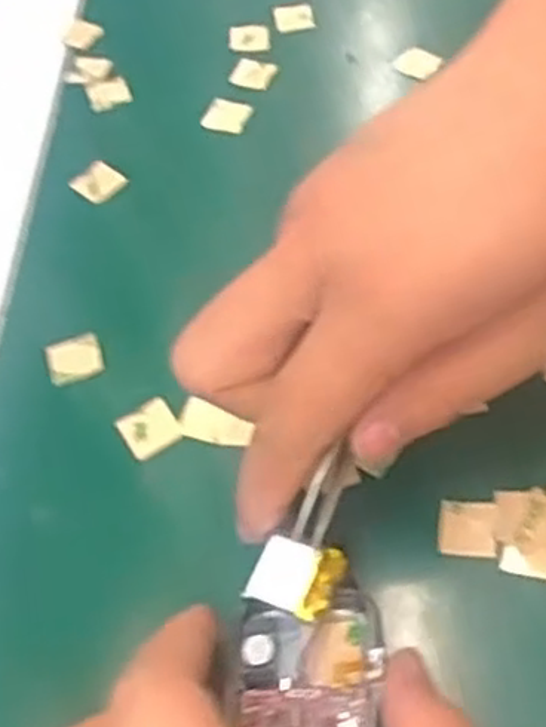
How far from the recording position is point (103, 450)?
0.301m

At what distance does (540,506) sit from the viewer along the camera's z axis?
10.49 inches

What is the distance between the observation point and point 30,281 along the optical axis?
339 millimetres

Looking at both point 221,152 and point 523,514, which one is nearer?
point 523,514

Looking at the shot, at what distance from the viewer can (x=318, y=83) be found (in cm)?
37.8

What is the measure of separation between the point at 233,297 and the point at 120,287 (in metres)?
0.106

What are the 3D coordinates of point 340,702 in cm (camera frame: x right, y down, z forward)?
(1.7, 8.1, 24.2)

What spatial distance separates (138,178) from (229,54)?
0.075m

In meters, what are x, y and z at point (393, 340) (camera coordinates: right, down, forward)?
(0.028, -0.005, 0.219)

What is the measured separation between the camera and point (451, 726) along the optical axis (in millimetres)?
218

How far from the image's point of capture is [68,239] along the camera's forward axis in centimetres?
35.0

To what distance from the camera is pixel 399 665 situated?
0.773ft

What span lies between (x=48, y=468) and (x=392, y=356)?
126 mm

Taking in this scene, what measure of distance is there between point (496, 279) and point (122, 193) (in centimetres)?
18.3

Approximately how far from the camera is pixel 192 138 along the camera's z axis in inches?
14.56

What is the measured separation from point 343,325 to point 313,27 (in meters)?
0.222

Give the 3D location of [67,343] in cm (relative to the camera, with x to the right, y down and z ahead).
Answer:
(-6.6, -0.7, 32.3)

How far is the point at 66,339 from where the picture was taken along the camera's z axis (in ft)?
1.071

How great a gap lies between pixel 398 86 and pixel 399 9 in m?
0.049

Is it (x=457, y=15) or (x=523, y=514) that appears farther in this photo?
(x=457, y=15)
